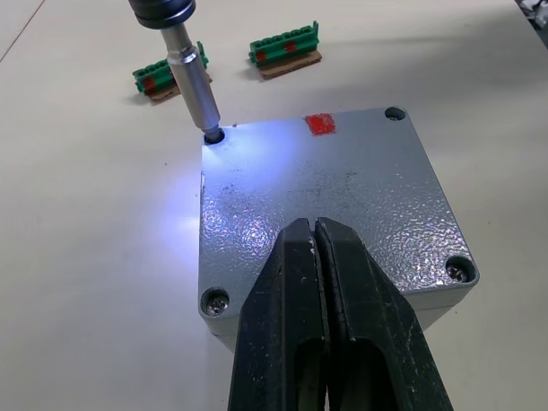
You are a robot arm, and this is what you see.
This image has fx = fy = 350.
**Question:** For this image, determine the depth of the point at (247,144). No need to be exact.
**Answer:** 124 millimeters.

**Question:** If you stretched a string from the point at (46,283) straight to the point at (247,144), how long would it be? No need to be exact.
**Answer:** 102 millimeters.

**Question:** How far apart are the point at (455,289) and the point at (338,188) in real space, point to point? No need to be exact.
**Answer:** 43 millimeters.

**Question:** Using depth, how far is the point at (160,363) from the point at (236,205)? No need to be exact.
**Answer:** 63 millimeters.

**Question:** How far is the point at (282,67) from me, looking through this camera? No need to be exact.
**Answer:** 211 millimeters.

